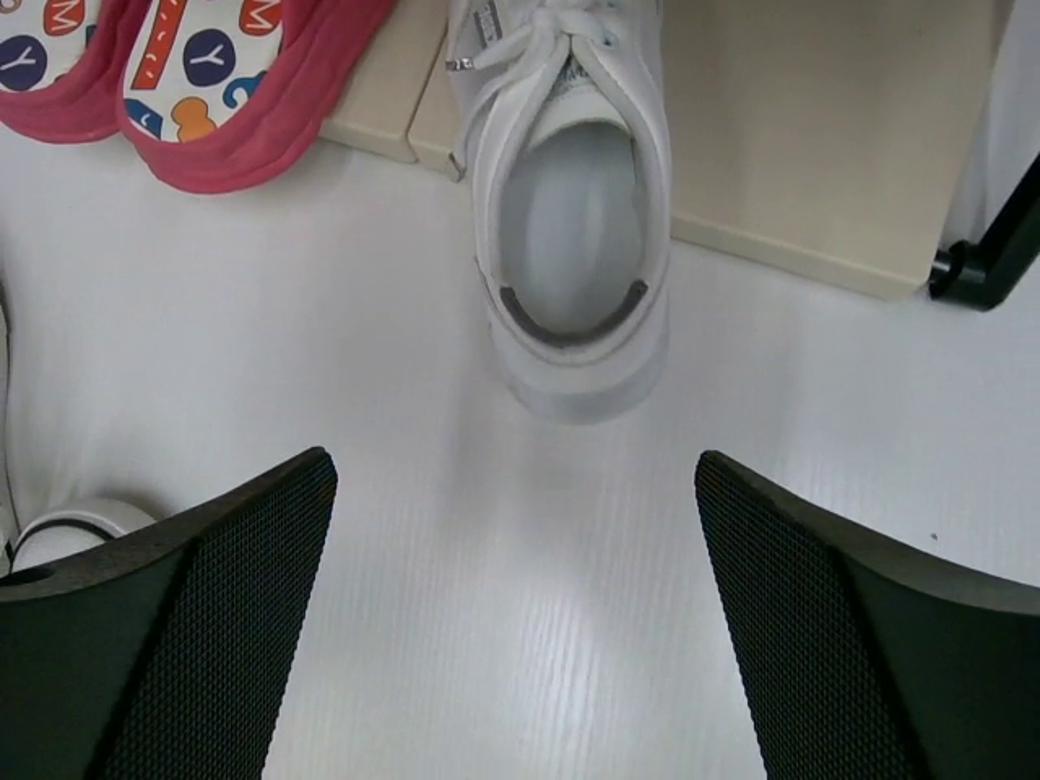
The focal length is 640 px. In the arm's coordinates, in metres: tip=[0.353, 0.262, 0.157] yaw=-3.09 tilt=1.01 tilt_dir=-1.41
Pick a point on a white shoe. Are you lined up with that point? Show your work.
White shoe: at (564, 153)
Going straight down, the gripper lands at: (567, 470)
Error right in the image ≈ 0.008 m
Error up in the image ≈ 0.104 m
Image right, in the arm's axes = (cos(yaw), sin(yaw)) = (cos(-3.09), sin(-3.09)) = (-0.999, -0.052)
Image up, in the arm's axes = (-sin(yaw), cos(yaw)) = (0.052, -0.999)
Move = error right · image right + error up · image up = 0.008 · (-0.999, -0.052) + 0.104 · (0.052, -0.999) = (-0.003, -0.104) m
New position = tip + move = (0.353, 0.262) + (-0.003, -0.104) = (0.350, 0.158) m
Distance to move = √((-0.003)² + (-0.104)²) = 0.104 m
Lined up (within 0.02 m)? 0.104 ≥ 0.02, so no
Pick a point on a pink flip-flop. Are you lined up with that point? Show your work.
Pink flip-flop: at (218, 117)
Going straight down, the gripper lands at: (567, 470)
Error right in the image ≈ -0.133 m
Error up in the image ≈ 0.139 m
Image right, in the arm's axes = (cos(yaw), sin(yaw)) = (cos(-3.09), sin(-3.09)) = (-0.999, -0.052)
Image up, in the arm's axes = (-sin(yaw), cos(yaw)) = (0.052, -0.999)
Move = error right · image right + error up · image up = -0.133 · (-0.999, -0.052) + 0.139 · (0.052, -0.999) = (0.140, -0.132) m
New position = tip + move = (0.353, 0.262) + (0.140, -0.132) = (0.493, 0.130) m
Distance to move = √(0.140² + (-0.132)²) = 0.192 m
Lined up (within 0.02 m)? 0.192 ≥ 0.02, so no
